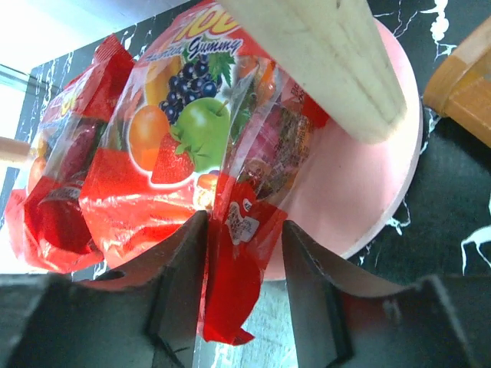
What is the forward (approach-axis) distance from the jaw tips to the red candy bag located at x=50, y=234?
0.020 meters
